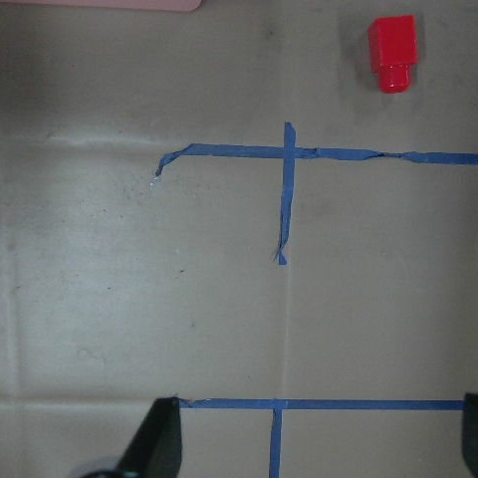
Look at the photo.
Along where the gripper points, the separation between its tips and the red block near column 393, row 53 is 9.3 in.
Pointing the fingers straight at the red block near column 393, row 53 calls for a shift of 3.0 in to the right and 7.2 in up.
